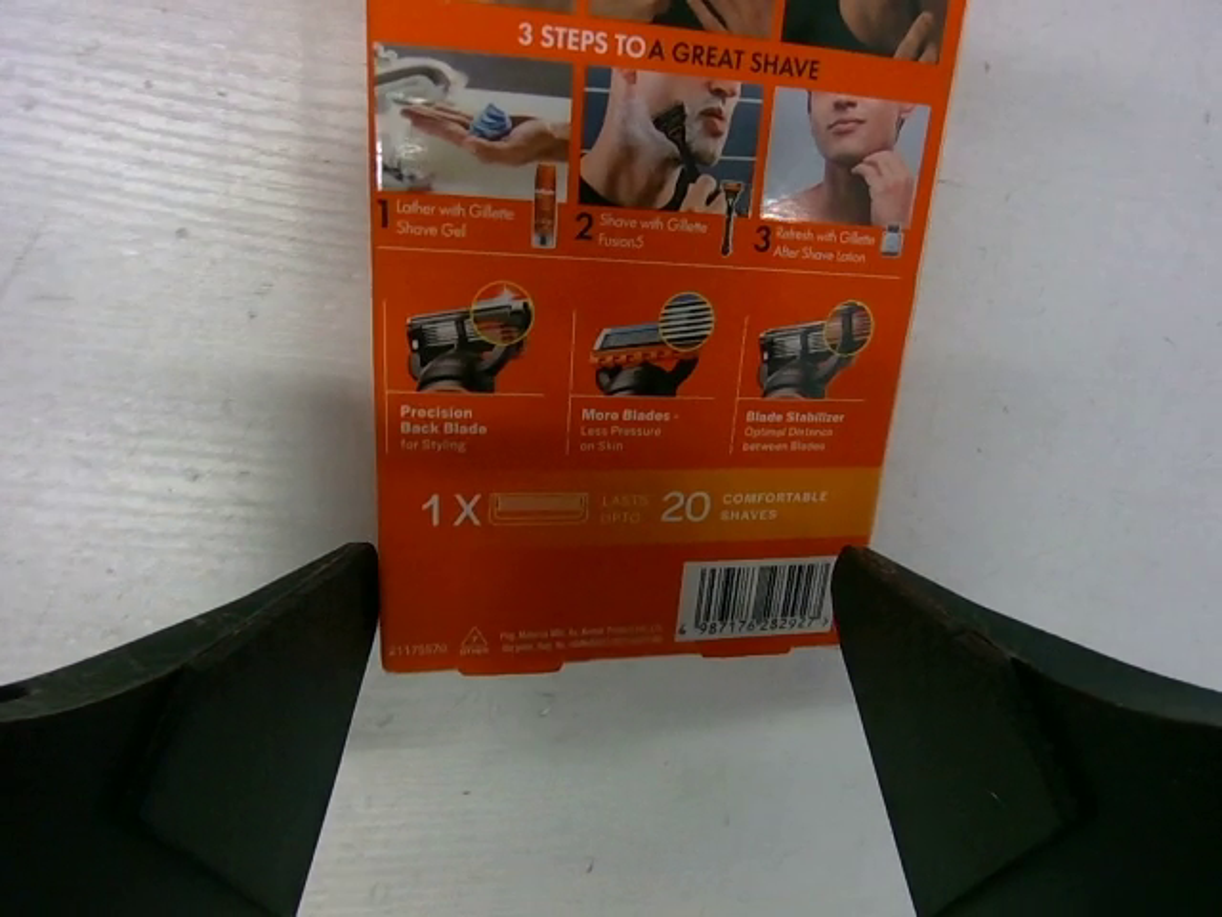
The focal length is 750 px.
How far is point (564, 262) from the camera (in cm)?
12.5
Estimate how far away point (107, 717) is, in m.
0.071
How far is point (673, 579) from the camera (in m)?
0.147
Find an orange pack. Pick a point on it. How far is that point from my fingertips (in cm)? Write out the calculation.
Where the fingertips would meet: at (592, 550), depth: about 14.9 cm
Orange pack: at (652, 209), depth: about 12.5 cm
Ahead = object depth - fingertip depth = 12.5 - 14.9 = -2.4 cm
Right of the fingertips: about 1.0 cm
Down from the fingertips: about -6.0 cm
Distance = sqrt(ahead^2 + right^2 + down^2) = sqrt((-2.4)^2 + 1.0^2 + (-6.0)^2) = 6.5 cm
